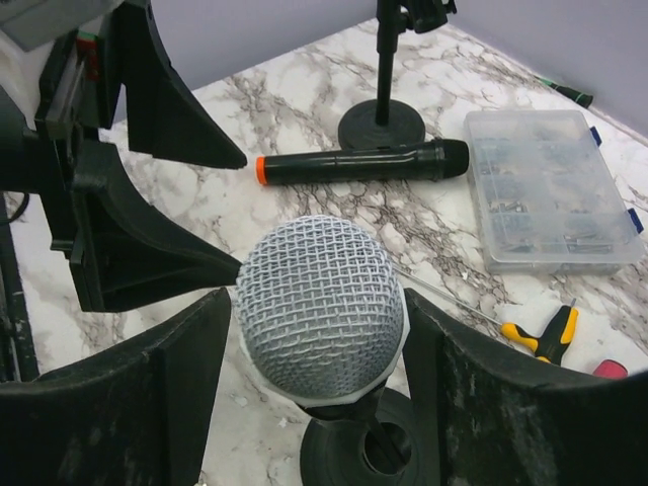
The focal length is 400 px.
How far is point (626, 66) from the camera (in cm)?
48.1
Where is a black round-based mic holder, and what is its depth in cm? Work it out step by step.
Location: (358, 131)
Opposite edges: (340, 125), (424, 122)
Size in pixels = sqrt((424 - 340)^2 + (125 - 122)^2) = 84 px
Physical size: about 10.6 cm
Depth = focal length * physical size / size in pixels = 400 * 10.6 / 84 = 50.5 cm
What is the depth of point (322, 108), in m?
0.554
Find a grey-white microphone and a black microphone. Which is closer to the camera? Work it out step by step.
Grey-white microphone: at (320, 311), depth: about 11.2 cm
Black microphone: at (437, 159), depth: about 43.4 cm
Depths: 11.2 < 43.4
Closer to the camera: grey-white microphone
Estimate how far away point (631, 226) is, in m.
0.369
